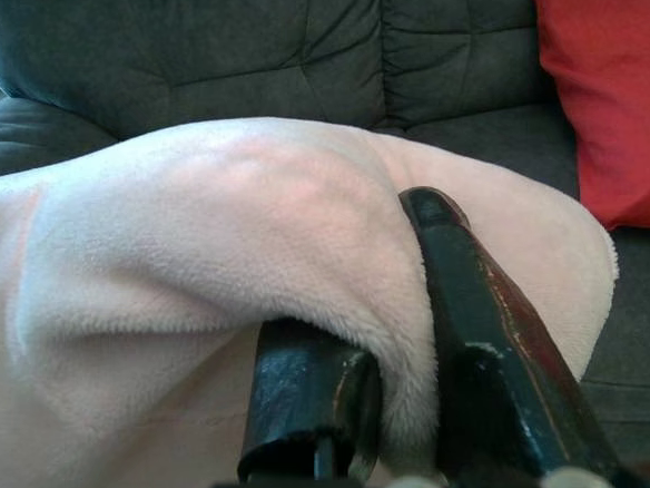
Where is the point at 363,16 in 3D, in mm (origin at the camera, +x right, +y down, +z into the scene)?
(64, -379, 734)

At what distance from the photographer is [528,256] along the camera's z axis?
0.293 feet

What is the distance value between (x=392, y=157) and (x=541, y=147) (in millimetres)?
629

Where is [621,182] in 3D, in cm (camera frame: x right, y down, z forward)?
(33.5, -7.0, 49.4)

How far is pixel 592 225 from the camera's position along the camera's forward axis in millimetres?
105

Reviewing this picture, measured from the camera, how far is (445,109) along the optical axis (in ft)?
2.601

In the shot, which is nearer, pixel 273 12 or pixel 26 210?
pixel 26 210

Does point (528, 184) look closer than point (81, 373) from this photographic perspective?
No

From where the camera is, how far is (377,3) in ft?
2.406

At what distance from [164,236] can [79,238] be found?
0.017 meters

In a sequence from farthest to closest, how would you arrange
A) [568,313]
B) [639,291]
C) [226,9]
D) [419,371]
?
[226,9] > [639,291] > [568,313] > [419,371]

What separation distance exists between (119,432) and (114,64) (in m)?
0.764

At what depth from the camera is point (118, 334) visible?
0.069 metres

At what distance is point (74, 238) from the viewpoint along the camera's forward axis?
67mm

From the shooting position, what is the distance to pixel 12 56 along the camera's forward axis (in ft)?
2.325

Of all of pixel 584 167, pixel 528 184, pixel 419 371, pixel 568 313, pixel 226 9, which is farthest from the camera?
pixel 226 9

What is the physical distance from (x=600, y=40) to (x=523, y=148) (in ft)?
0.556

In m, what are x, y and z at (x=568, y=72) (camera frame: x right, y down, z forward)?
(0.336, -0.237, 0.605)

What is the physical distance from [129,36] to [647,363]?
0.819 meters

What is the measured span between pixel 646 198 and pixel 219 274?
0.546 meters

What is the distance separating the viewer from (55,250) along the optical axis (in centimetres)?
6.9

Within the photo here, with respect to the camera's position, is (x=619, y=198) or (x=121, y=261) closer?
(x=121, y=261)

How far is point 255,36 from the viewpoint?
0.715m
